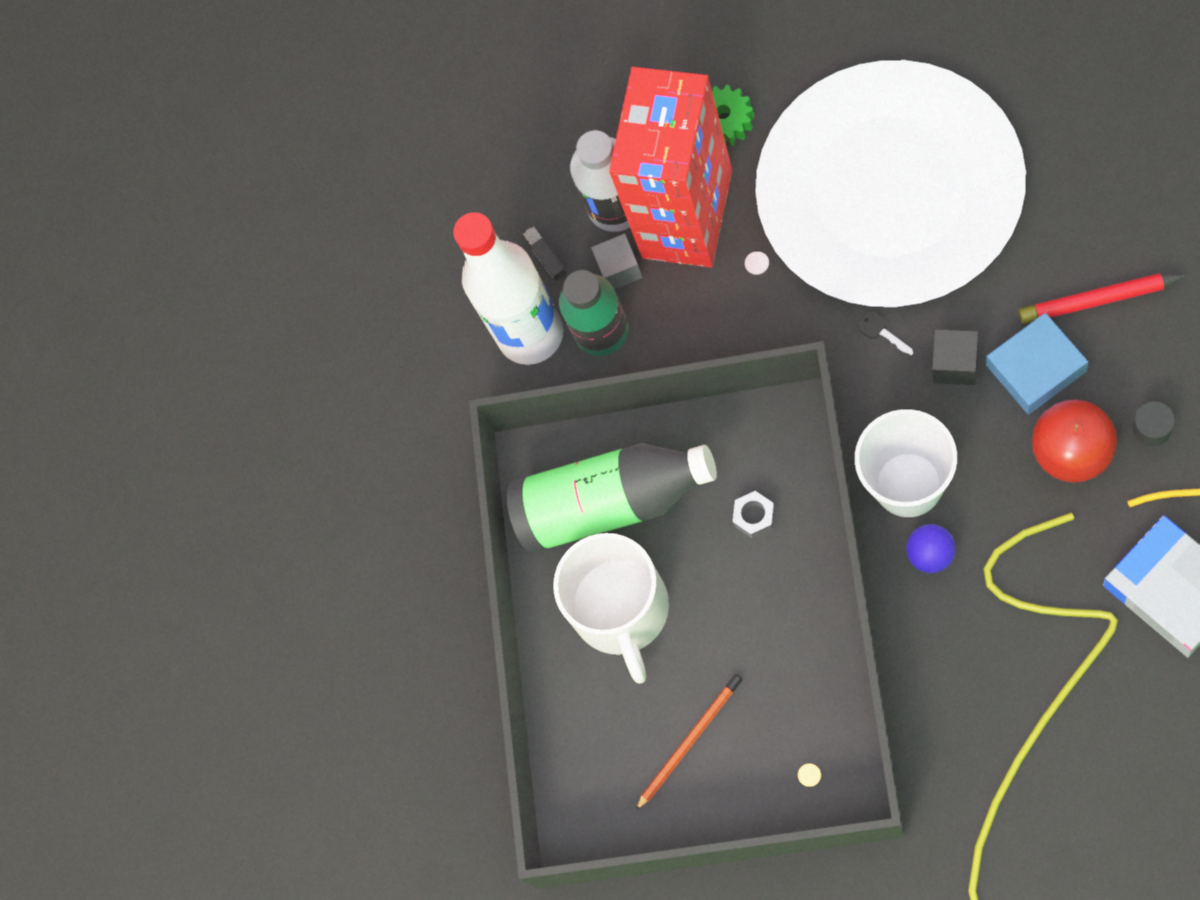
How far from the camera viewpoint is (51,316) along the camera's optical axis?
2.006 metres

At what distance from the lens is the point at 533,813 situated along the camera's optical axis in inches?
70.22

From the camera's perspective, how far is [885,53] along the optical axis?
194.6 cm

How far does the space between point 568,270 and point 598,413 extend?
140mm

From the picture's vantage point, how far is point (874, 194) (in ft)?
6.245

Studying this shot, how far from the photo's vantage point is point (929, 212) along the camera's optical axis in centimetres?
189.0

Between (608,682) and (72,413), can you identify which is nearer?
(608,682)

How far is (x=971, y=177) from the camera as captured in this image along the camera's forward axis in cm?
189.2

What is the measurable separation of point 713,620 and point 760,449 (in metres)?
0.153

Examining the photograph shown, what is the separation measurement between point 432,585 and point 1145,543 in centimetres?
59.4

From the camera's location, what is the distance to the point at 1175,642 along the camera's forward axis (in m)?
1.737

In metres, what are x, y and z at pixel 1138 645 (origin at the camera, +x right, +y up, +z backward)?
(0.433, -0.157, -1.756)

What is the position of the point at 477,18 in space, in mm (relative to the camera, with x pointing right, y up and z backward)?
(-114, 400, -2024)

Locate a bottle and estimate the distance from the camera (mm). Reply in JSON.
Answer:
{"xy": [507, 293], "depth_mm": 1772}

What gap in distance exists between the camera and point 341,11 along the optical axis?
2.050m

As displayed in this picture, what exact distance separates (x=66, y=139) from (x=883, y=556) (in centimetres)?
86.7

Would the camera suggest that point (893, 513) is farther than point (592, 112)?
No

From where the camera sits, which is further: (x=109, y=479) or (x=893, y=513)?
(x=109, y=479)
